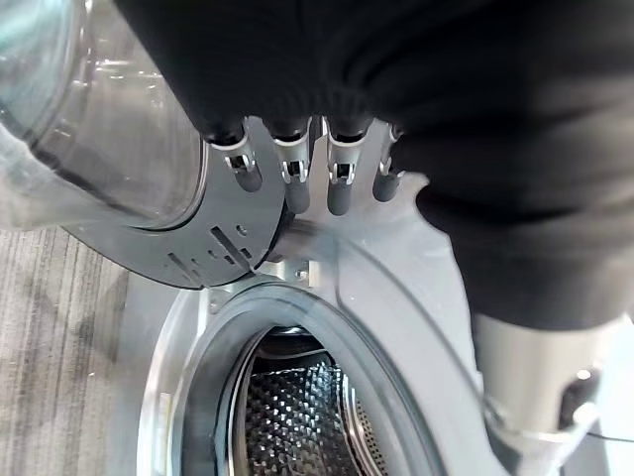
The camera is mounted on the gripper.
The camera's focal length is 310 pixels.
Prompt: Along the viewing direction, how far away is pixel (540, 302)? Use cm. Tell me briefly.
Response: It's about 6.3 centimetres away.

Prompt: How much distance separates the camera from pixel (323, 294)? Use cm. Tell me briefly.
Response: 25.2 centimetres, roughly.

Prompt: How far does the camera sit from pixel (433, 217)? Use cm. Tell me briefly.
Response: Roughly 7.2 centimetres from the viewpoint.

